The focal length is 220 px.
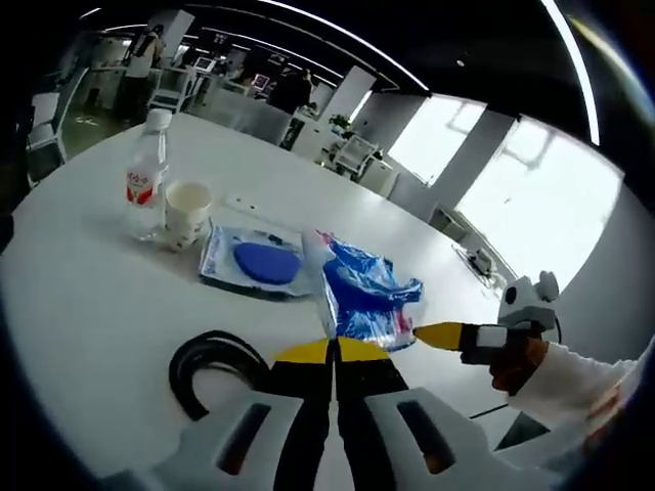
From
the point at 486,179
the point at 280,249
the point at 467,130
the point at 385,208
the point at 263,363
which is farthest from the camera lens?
the point at 467,130

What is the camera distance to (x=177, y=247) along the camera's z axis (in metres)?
0.24

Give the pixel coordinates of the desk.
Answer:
[82, 307]

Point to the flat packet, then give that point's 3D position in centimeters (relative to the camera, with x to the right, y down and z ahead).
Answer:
(254, 264), at (-11.6, 3.1, 30.1)

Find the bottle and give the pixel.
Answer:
(143, 175)

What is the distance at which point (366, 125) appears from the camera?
549.6cm

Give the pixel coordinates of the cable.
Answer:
(211, 363)

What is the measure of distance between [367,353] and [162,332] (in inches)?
8.53

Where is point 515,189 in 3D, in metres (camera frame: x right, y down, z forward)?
(2.091, -0.616, 1.776)

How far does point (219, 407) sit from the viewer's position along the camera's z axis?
0.464 feet

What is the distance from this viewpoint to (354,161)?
3.13 meters

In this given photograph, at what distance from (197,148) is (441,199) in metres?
2.96

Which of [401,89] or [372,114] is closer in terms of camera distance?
[401,89]

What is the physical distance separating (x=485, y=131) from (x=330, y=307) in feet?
11.18

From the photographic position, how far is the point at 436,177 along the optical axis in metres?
2.91

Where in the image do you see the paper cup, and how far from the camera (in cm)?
[186, 213], 20.9 cm

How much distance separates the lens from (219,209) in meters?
0.37

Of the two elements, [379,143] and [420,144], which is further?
[379,143]

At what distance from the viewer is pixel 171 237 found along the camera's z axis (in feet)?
0.74

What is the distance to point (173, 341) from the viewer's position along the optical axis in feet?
0.54

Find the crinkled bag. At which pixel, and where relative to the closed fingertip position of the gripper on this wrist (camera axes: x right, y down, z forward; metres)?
(363,297), offset (0.025, -0.011, 0.031)

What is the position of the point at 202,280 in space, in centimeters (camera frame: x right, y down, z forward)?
(-17.1, 4.9, 24.2)

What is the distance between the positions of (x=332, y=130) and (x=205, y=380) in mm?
3584
